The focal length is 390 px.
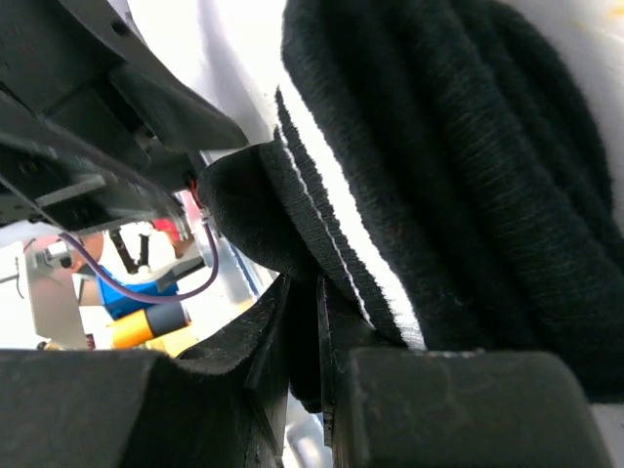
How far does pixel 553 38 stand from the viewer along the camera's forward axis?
0.169ft

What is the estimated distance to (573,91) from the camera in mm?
51

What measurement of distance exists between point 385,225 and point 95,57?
202 millimetres

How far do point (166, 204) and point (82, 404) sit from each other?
0.135 m

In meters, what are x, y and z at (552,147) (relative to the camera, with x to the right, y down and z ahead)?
(0.034, -0.012, 0.052)

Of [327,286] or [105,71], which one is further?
[105,71]

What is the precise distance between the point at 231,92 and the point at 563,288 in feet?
0.623

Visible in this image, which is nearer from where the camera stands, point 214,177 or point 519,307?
point 519,307

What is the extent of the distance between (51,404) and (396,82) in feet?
0.174

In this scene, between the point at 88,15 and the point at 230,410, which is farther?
the point at 88,15

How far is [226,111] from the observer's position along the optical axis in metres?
0.233

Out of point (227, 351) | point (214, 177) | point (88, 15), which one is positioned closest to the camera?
point (227, 351)

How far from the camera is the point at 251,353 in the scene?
3.00 inches

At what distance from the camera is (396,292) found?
0.070 meters

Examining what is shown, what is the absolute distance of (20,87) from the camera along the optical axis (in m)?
0.182

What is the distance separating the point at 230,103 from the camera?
217mm

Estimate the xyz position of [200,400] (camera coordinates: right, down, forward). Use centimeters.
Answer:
(-1.4, 2.1, 5.0)

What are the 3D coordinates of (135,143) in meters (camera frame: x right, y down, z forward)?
(-0.103, -0.053, 0.225)

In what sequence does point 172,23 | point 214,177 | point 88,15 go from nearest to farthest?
point 214,177
point 88,15
point 172,23

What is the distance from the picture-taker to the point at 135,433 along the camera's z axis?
37 millimetres

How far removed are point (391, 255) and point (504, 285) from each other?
0.019 metres

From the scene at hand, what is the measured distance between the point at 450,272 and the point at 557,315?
0.018 m

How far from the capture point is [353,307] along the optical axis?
0.346 ft
